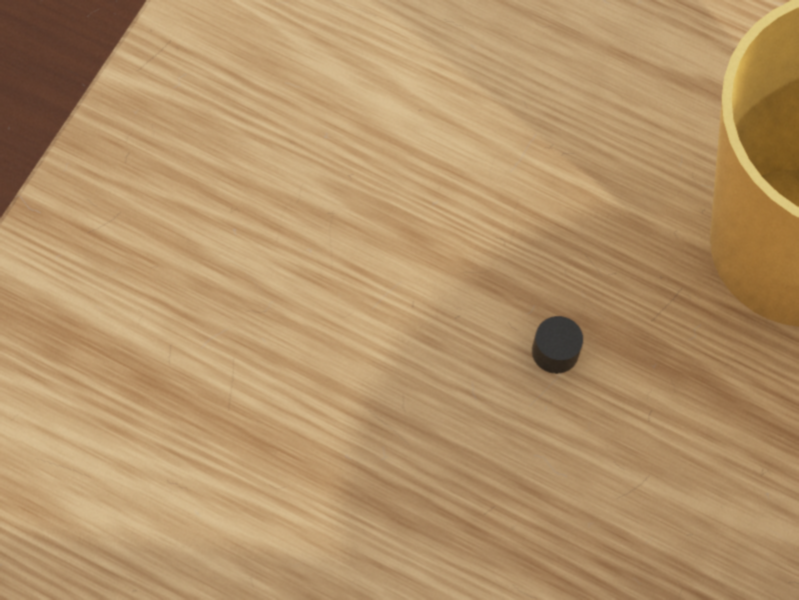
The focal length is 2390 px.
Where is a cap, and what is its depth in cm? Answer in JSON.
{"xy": [557, 344], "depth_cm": 78.4}
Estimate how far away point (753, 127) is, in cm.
79.1
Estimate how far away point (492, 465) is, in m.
0.78
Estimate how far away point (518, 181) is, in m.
0.82
